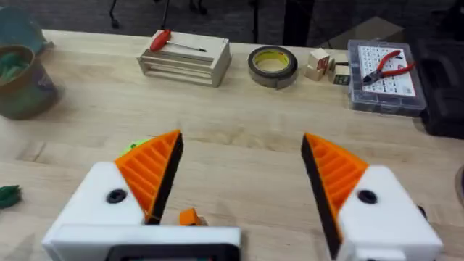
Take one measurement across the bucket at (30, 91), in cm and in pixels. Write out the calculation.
True size ≈ 14.3 cm
Opposite edges: (29, 48), (29, 117)
Apparent size = 117 − 48 = 69 px
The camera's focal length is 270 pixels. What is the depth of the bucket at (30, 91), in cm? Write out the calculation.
Distance from the camera = focal length × true size ÷ apparent size = 270 × 14.3 ÷ 69 = 56.0 cm
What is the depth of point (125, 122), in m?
0.55
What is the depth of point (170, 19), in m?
2.40
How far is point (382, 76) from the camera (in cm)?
53.1
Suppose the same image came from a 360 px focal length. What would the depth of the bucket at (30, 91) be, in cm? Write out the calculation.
Distance from the camera = focal length × true size ÷ apparent size = 360 × 14.3 ÷ 69 = 74.6 cm
